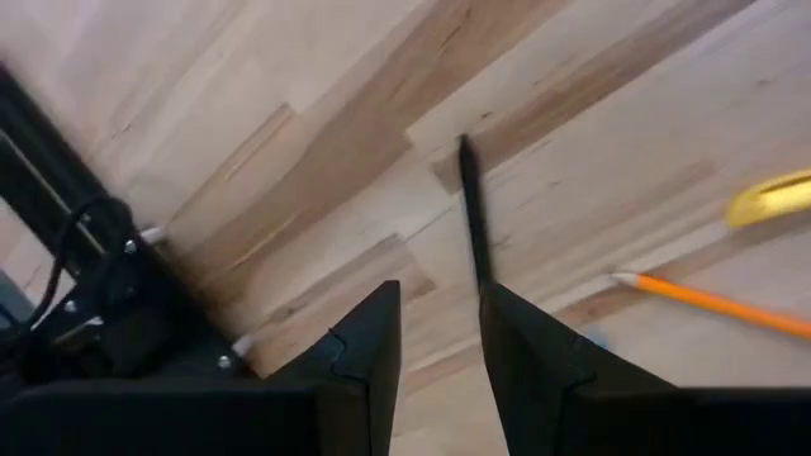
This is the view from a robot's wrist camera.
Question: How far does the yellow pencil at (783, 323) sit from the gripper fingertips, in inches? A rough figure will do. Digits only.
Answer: 8

